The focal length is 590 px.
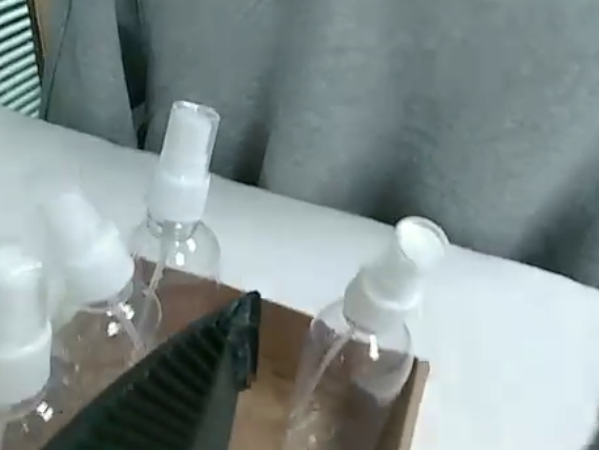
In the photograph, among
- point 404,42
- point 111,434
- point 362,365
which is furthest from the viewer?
point 404,42

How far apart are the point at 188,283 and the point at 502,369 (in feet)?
0.674

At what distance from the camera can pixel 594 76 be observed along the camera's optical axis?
1.093 ft

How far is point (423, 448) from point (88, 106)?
0.360 meters

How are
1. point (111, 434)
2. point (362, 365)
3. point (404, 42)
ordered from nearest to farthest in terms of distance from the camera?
point (111, 434), point (362, 365), point (404, 42)

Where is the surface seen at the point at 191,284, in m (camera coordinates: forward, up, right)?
(0.242, -0.024, -0.044)

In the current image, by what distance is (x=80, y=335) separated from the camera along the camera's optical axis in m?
0.192

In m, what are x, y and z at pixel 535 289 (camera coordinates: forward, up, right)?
(0.409, -0.045, 0.164)

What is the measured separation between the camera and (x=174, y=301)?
24.1 cm

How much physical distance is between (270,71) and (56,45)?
19.4 centimetres

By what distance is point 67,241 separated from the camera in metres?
0.173

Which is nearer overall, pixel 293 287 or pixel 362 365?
pixel 362 365

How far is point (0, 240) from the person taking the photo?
37.0 centimetres

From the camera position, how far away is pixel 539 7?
320 mm

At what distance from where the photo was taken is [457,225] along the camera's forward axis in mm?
407

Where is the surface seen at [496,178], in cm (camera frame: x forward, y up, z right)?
(38.0, 3.0, 12.7)

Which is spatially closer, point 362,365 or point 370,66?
point 362,365

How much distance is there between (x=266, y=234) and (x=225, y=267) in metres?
0.045

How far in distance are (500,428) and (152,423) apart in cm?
26.7

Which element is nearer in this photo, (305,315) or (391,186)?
(305,315)

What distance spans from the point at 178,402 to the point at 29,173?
0.378m

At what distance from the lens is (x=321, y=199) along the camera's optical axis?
429 millimetres

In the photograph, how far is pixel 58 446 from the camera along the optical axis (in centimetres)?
8.4
